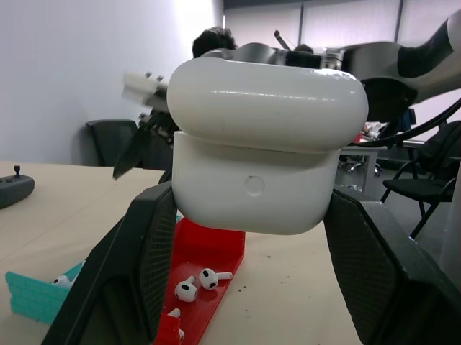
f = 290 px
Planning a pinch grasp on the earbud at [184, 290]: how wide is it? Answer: about 1.8 cm
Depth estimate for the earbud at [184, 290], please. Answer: about 23.3 cm
